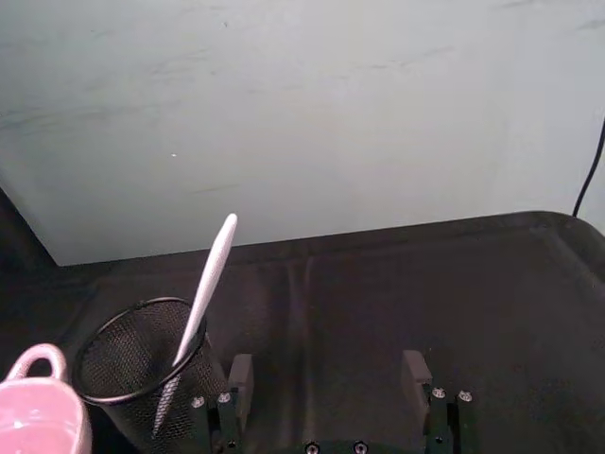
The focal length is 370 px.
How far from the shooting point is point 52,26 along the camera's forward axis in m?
0.643

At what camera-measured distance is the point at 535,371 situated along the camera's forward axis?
0.961 ft

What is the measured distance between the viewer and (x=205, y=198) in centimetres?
82.0

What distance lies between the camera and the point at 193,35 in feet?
2.102

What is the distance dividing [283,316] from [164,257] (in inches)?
8.44

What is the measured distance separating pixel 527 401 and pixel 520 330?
0.222 feet

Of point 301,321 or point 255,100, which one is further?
point 255,100

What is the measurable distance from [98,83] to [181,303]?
0.602m

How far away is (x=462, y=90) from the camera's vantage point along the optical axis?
2.190ft

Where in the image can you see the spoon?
[204,292]

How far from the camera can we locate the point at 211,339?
38.6cm

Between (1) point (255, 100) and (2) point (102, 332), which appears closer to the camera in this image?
(2) point (102, 332)

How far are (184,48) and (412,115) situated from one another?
43.1 cm

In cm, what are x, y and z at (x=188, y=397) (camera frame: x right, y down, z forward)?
(-7.7, 11.6, 25.2)

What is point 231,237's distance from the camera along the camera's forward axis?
0.213 metres

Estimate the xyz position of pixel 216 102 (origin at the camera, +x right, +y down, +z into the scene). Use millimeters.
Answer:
(-162, -237, 703)

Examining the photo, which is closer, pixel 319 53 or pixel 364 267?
pixel 364 267

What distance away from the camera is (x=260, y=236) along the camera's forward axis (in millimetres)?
873
